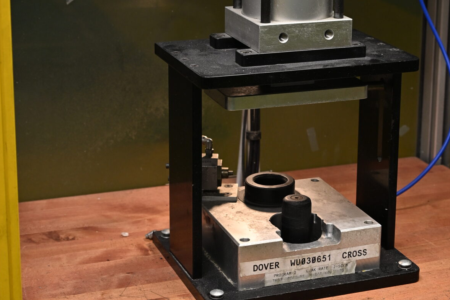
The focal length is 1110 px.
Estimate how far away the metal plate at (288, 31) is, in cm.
149.3
